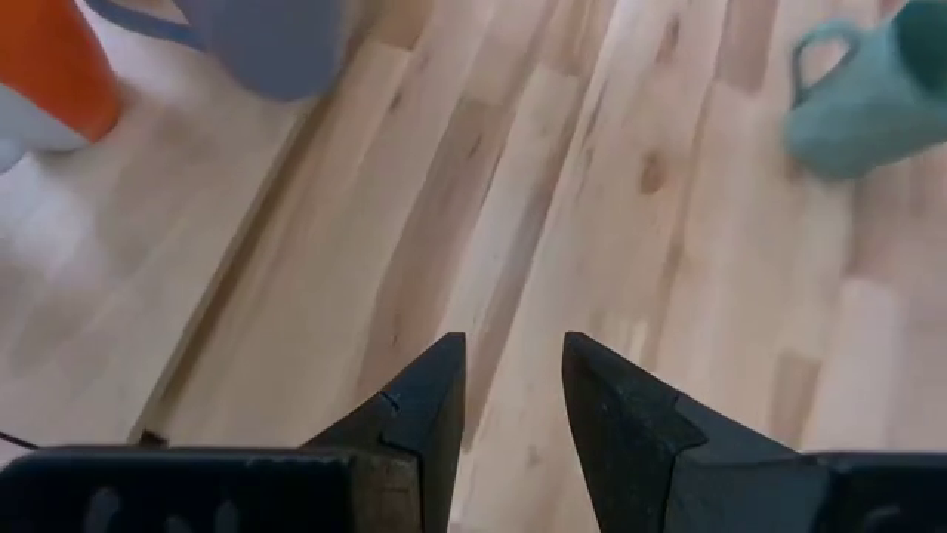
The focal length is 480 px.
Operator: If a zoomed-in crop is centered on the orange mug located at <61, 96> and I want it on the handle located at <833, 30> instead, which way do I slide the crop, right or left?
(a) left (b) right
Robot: b
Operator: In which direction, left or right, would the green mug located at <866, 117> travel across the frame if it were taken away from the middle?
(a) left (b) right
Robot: b
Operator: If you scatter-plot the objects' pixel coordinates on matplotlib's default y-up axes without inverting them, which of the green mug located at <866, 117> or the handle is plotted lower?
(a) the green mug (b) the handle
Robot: b
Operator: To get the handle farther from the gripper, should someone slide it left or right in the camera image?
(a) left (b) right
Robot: b
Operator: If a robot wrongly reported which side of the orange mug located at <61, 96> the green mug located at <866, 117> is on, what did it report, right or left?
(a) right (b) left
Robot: b
